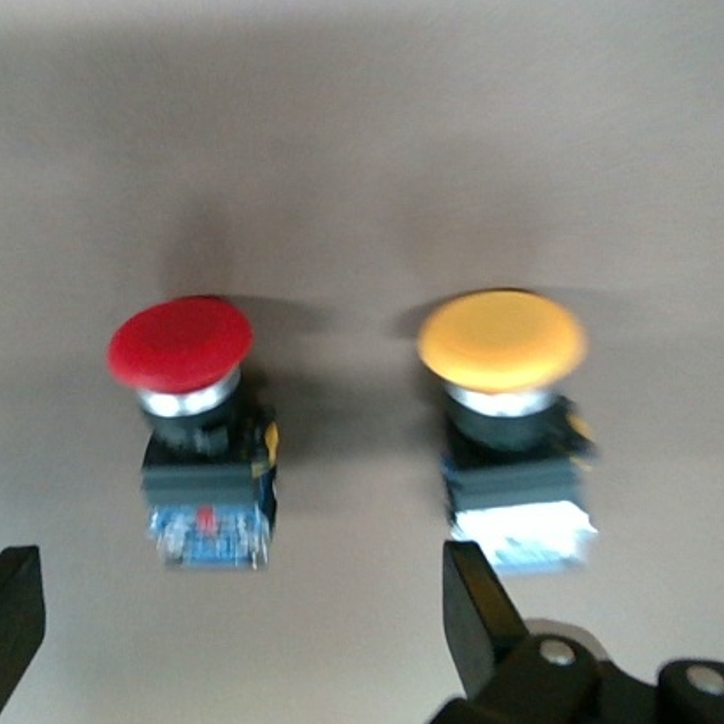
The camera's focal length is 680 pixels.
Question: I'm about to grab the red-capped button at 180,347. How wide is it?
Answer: Something like 1.4 inches.

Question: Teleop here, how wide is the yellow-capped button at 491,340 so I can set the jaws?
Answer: It measures about 1.5 inches.

